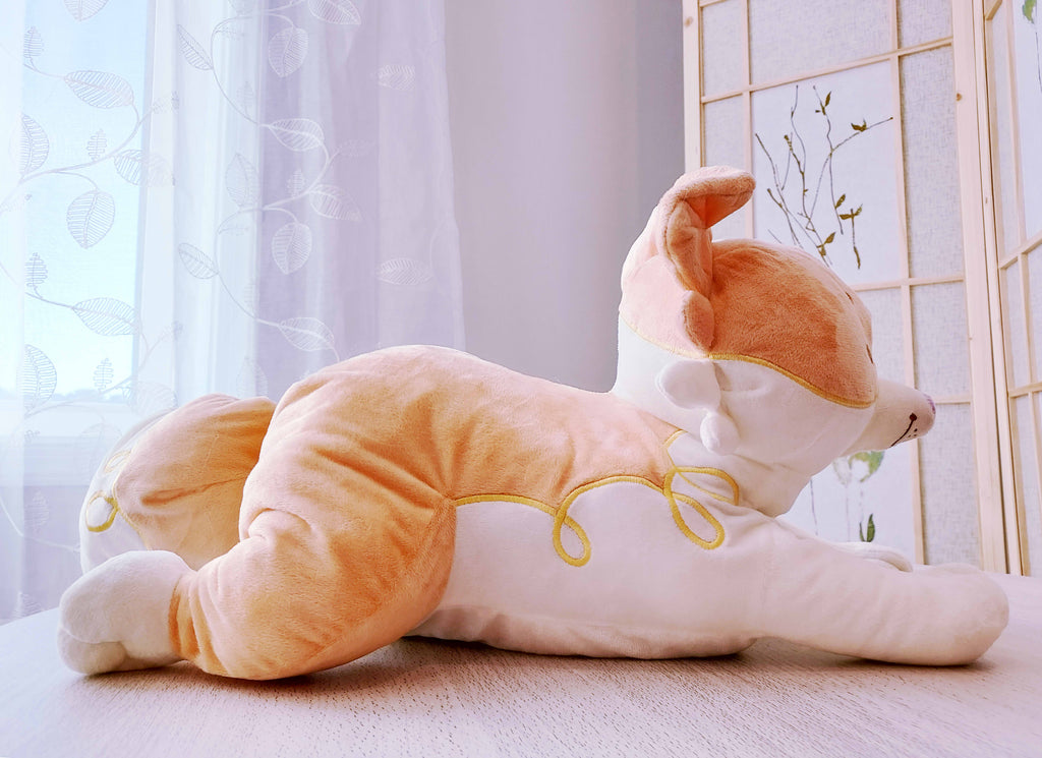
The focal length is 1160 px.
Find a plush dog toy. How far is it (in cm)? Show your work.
Pixel: (533, 489)
Edges: (89, 555), (927, 424)
Size in the image = sqrt((927 - 89)^2 + (555 - 424)^2) = 848 px
Physical size ≈ 53.0 cm
Depth = focal length * physical size / size in the image = 1160 * 53.0 / 848 = 72.5 cm
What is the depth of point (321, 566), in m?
0.677
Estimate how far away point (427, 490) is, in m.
0.720
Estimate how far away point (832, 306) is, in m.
0.743
